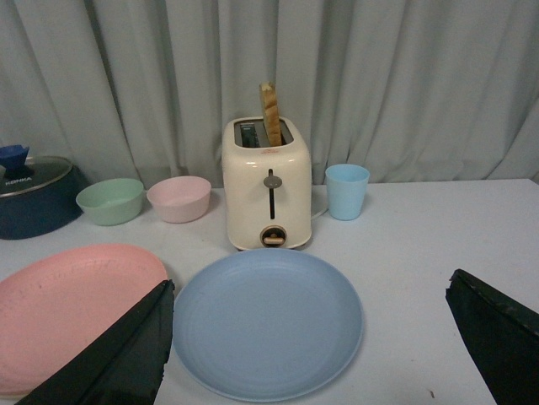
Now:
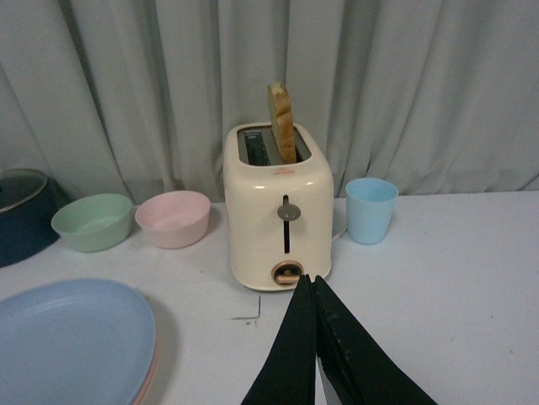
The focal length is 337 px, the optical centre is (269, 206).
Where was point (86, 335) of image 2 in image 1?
[109, 283]
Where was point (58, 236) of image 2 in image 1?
[81, 212]
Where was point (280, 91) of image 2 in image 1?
[268, 88]
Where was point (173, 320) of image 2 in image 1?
[179, 274]
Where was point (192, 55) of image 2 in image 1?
[197, 59]
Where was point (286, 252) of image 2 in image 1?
[272, 218]
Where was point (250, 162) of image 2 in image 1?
[243, 145]
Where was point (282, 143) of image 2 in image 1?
[270, 130]
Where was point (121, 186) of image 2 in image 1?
[134, 172]
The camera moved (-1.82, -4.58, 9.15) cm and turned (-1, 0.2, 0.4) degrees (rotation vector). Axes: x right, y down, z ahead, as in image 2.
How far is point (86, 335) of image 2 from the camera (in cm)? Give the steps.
In image 1: (109, 283)
Lens distortion: small
With the camera's turn undone = (109, 283) rotated by (1, -0.2, -0.4) degrees = (109, 278)
Shift in y = 278 − 335 = -57 px
Pixels from centre = 278 − 206 = 72 px
Depth = (focal length × move down − pixels from centre × move ahead) / shift = (337 × (-4.58) − 72 × 9.15) / (-57) = (-1543.46 − 658.8) / (-57) = -2202.26 / (-57) = 38.6 cm
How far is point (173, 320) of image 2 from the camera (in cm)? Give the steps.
In image 1: (179, 274)
Lens distortion: small
With the camera's turn undone = (179, 274) rotated by (1, -0.2, -0.4) degrees = (179, 269)
Shift in y = 269 − 320 = -51 px
Pixels from centre = 269 − 206 = 63 px
Depth = (focal length × move down − pixels from centre × move ahead) / shift = (337 × (-4.58) − 63 × 9.15) / (-51) = (-1543.46 − 576.45) / (-51) = -2119.91 / (-51) = 41.6 cm
